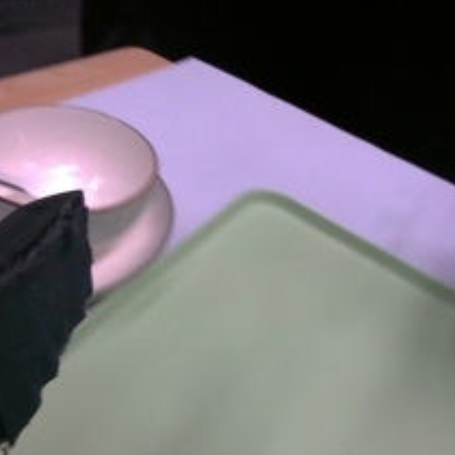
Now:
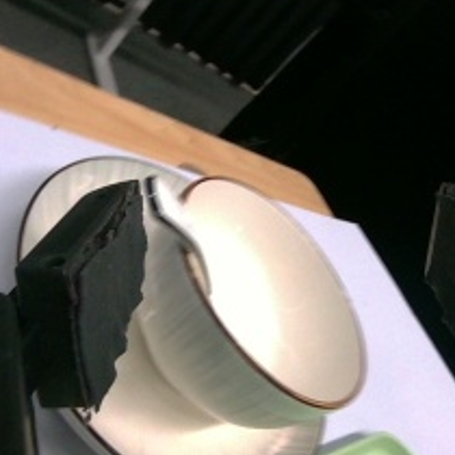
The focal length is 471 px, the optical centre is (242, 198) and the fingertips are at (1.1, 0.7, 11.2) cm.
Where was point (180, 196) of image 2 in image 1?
out of view
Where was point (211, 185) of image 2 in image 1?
out of view
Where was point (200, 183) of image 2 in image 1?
out of view
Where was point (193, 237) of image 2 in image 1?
out of view
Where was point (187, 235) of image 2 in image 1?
out of view
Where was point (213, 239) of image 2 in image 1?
[4, 158]
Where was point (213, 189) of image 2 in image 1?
out of view
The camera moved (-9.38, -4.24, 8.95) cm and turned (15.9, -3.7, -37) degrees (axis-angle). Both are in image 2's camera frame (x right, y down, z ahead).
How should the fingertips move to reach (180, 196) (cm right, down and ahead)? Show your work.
Match in image 1: out of view, so can't triangulate
Estimated depth ≈ 19.8 cm
Right of the camera = (x - centre x) × depth / focal length = (180 - 242) × 19.8 / 471 = -2.6 cm
Down from the camera = (y - centre y) × depth / focal length = (196 - 198) × 19.8 / 471 = -0.1 cm
From the fingertips = (right, down, depth) - fingertips = (-2.6, -0.1, 19.8) - (1.1, 0.7, 11.2) = (-3.7, -0.8, 8.6) cm
Between the fingers? no
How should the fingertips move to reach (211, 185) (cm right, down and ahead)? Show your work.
Match in image 1: out of view, so can't triangulate
Estimated depth ≈ 21.8 cm
Right of the camera = (x - centre x) × depth / focal length = (211 - 242) × 21.8 / 471 = -1.4 cm
Down from the camera = (y - centre y) × depth / focal length = (185 - 198) × 21.8 / 471 = -0.6 cm
From the fingertips = (right, down, depth) - fingertips = (-1.4, -0.6, 21.8) - (1.1, 0.7, 11.2) = (-2.5, -1.3, 10.6) cm
Between the fingers? no
